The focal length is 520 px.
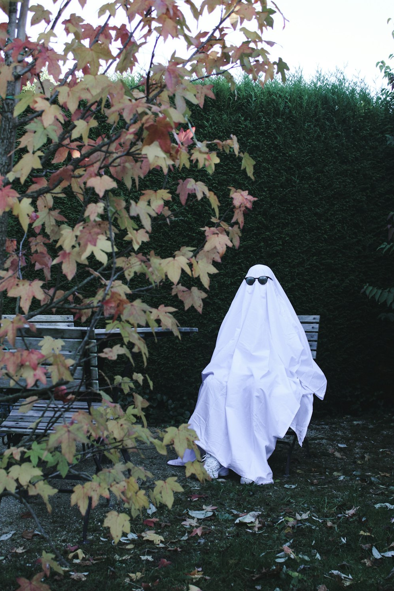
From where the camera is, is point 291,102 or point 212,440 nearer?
point 212,440

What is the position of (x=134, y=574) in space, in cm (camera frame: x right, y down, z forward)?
(-30, 132, 247)

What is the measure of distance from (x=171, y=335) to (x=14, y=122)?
258 cm

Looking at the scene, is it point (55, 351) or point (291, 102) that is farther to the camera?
point (291, 102)

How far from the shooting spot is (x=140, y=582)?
2.43m

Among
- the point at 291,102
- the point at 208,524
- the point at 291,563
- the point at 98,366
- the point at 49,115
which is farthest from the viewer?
the point at 291,102

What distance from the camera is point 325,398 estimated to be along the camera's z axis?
19.2ft

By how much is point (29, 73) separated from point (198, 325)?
3.58 meters

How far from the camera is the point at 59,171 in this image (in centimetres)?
182

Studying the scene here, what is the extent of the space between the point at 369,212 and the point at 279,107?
4.92 ft

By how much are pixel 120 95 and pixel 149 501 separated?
2674 millimetres

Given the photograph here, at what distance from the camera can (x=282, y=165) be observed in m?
5.50

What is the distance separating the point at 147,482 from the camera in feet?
12.3

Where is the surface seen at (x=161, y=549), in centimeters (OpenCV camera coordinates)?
(-19, 133, 274)

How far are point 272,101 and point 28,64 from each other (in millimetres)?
3857

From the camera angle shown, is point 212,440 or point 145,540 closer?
point 145,540

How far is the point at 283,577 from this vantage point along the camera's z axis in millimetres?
2430

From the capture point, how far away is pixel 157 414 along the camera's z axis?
5473mm

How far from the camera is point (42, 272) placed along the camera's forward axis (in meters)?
5.12

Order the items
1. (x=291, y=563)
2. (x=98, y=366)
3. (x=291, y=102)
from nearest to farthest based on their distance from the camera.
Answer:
1. (x=291, y=563)
2. (x=98, y=366)
3. (x=291, y=102)

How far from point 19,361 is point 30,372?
50 mm

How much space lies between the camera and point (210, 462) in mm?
3857

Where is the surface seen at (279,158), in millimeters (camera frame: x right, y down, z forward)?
(867, -1442, 5489)
